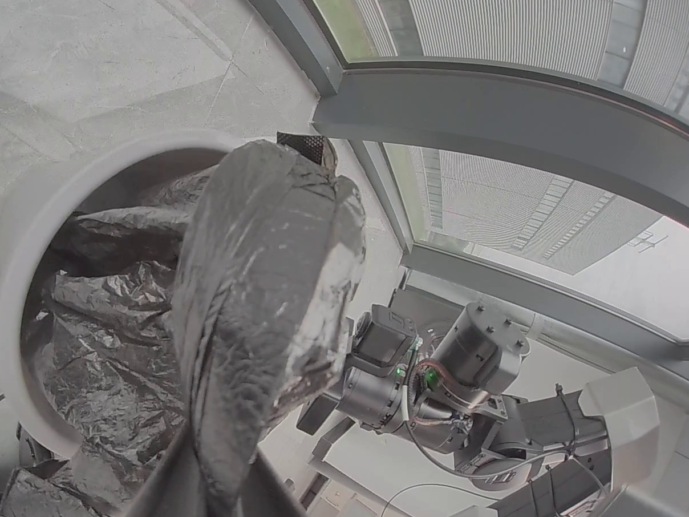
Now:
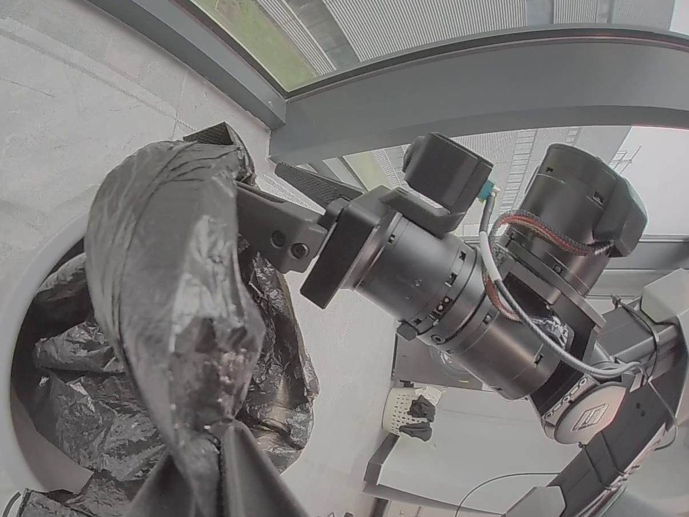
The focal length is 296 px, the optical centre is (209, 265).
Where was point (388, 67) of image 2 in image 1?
[455, 71]
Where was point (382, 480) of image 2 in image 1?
[328, 458]
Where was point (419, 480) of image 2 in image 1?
[361, 467]
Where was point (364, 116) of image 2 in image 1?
[417, 110]
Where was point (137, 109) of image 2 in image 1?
[195, 41]
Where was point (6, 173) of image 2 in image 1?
[50, 79]
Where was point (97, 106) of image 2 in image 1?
[156, 30]
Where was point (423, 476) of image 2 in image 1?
[366, 466]
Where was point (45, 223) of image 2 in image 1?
[79, 137]
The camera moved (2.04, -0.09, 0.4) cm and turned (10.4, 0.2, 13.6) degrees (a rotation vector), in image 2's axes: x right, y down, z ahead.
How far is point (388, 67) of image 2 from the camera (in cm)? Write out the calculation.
Match in image 1: (455, 71)
Lens distortion: too large to triangulate
Depth ≈ 43.2 cm
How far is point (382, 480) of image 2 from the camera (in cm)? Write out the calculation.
Match in image 1: (328, 458)
Lens distortion: too large to triangulate
Depth ≈ 143.0 cm
